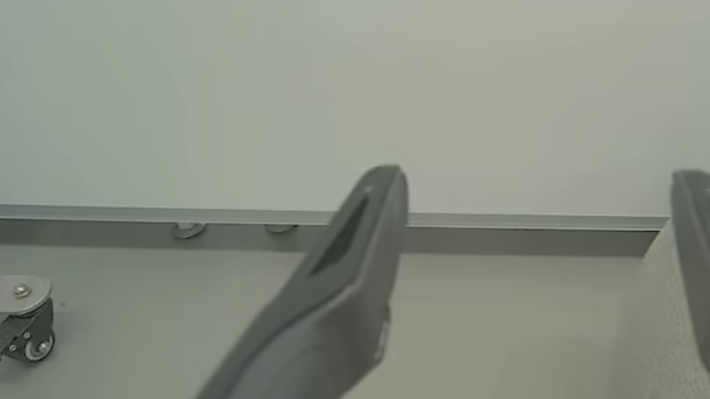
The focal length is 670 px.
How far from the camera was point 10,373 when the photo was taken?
0.749 m

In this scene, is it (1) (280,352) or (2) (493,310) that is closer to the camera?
(1) (280,352)

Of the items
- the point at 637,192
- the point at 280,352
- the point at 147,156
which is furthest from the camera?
the point at 147,156

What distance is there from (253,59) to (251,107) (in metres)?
0.054

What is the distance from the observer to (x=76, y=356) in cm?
75.3

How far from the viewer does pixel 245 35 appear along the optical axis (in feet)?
2.079

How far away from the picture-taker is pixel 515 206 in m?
0.696

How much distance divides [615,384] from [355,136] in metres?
0.366

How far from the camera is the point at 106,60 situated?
0.681 metres

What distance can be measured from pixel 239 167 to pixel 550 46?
13.61 inches

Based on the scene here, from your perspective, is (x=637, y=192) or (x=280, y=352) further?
(x=637, y=192)

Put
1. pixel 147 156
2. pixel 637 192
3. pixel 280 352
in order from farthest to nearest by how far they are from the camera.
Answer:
pixel 147 156
pixel 637 192
pixel 280 352

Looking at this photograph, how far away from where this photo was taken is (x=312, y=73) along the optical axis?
2.112 feet

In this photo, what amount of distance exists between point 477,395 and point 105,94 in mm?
460

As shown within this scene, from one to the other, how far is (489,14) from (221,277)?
434 mm

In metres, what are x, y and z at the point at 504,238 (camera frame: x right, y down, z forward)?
(0.178, 0.048, 0.790)

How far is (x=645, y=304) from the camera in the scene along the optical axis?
0.361 metres

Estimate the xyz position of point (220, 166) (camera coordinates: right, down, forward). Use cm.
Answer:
(-13.4, -3.6, 73.9)

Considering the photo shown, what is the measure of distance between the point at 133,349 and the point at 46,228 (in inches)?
10.17

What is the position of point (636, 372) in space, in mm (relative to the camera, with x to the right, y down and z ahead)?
(152, 96, 350)

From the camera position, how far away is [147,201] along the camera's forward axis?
0.789 meters

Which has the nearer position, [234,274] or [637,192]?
[637,192]

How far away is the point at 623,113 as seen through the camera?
59.8 cm
